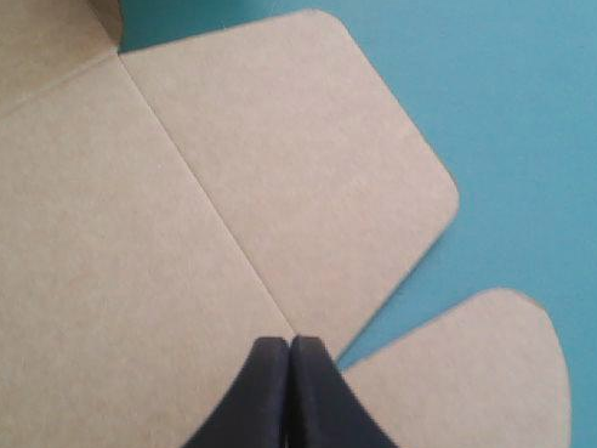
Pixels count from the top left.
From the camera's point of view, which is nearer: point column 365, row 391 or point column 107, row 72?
point column 365, row 391
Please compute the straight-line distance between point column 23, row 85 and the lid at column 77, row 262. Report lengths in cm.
approximately 10.1 centimeters
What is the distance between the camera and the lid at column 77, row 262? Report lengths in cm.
approximately 26.2 centimeters
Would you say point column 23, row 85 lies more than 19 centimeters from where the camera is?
yes
